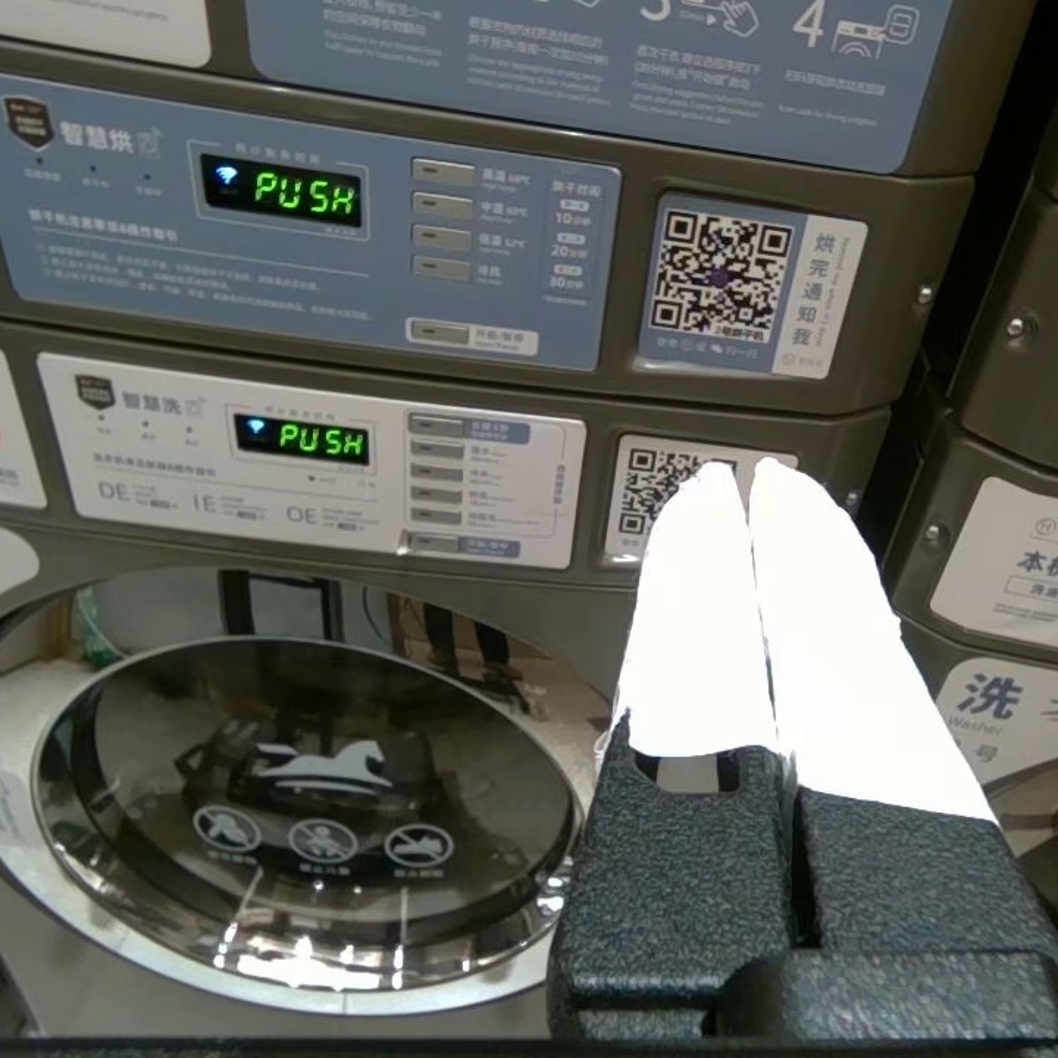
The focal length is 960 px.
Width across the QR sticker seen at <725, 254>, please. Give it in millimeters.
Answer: 62
